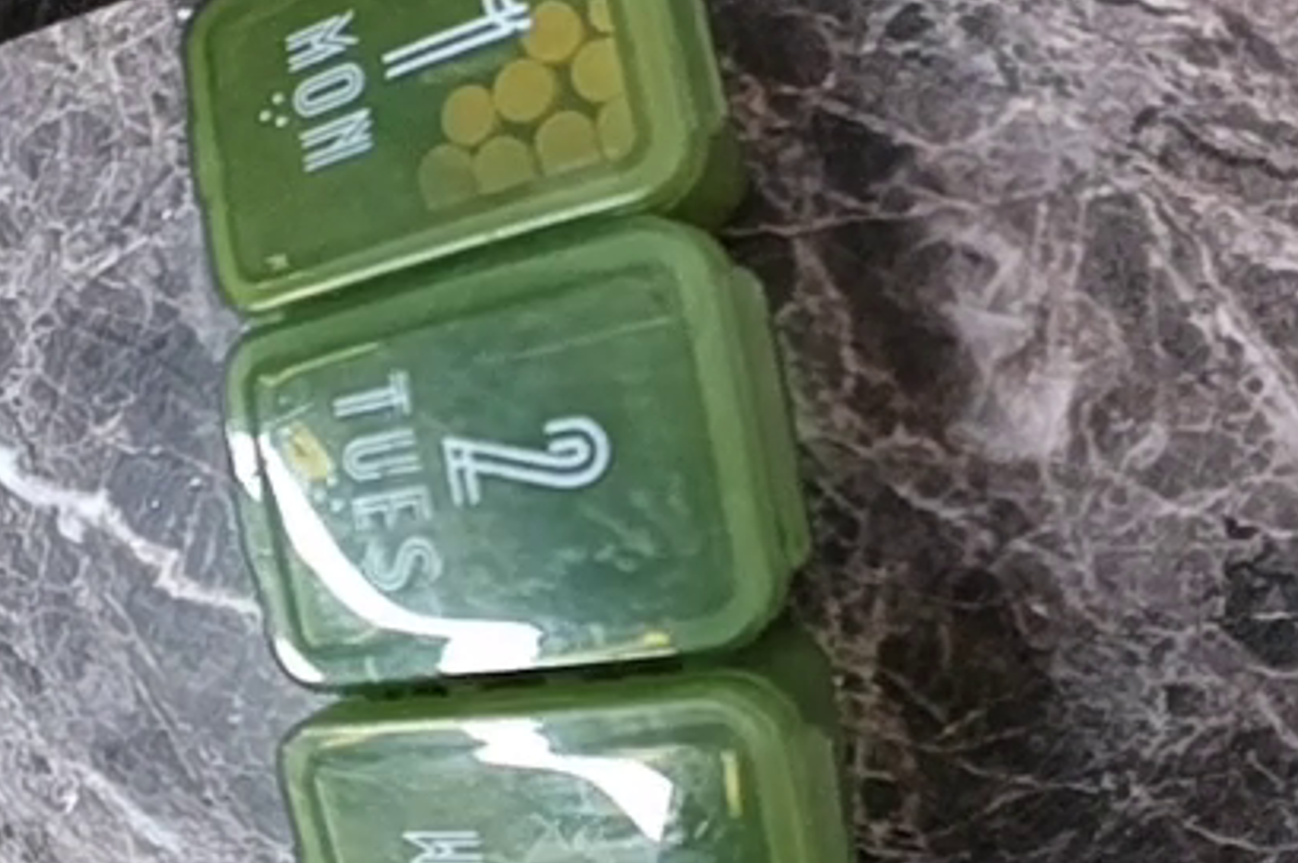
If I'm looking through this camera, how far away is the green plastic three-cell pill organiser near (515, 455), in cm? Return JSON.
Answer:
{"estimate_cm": 7.3}
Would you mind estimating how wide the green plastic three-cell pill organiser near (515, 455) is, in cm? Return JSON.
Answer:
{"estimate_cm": 2.9}
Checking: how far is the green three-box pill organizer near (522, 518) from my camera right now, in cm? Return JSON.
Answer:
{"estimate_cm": 7.3}
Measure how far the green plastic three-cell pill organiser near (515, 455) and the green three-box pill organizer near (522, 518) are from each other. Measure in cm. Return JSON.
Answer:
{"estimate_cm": 0.4}
